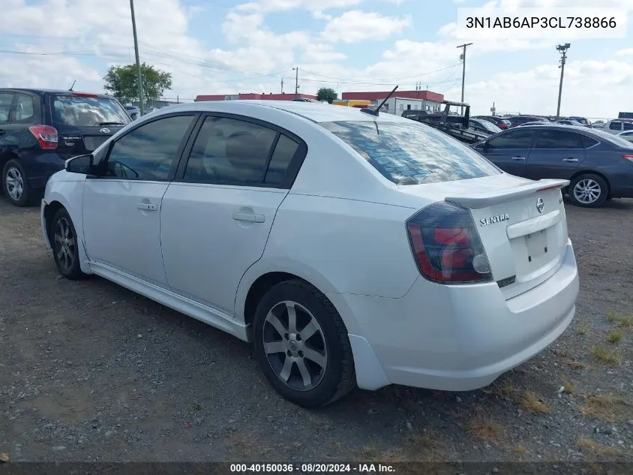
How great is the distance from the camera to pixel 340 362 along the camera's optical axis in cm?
283

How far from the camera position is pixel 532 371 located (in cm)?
353

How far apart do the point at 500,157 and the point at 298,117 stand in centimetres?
861

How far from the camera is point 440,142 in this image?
3.75m

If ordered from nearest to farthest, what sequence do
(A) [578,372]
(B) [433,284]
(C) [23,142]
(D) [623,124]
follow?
(B) [433,284] → (A) [578,372] → (C) [23,142] → (D) [623,124]

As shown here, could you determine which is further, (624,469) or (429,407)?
(429,407)

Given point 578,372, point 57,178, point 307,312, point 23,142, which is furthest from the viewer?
point 23,142

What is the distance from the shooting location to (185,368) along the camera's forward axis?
11.7 feet

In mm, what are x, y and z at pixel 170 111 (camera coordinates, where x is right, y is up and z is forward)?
(-1062, 917, 4027)

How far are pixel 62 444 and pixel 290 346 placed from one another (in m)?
1.24

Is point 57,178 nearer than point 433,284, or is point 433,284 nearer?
point 433,284

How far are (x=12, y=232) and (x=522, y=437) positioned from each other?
21.5 feet

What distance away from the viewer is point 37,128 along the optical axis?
8.00 m

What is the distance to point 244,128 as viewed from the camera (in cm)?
347

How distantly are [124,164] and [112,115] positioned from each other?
16.5ft

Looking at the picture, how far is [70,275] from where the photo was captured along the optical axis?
507 cm

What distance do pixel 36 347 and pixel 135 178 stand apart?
1.37m

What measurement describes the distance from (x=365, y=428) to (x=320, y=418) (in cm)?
25

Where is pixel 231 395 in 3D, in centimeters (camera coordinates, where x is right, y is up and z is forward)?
(-50, -93, 325)

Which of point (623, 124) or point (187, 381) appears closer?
point (187, 381)

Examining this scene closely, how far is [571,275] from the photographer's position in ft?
10.8

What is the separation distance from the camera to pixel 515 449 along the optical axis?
276 centimetres

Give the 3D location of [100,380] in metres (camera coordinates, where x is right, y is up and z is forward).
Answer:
(-1.33, -0.88, 3.40)
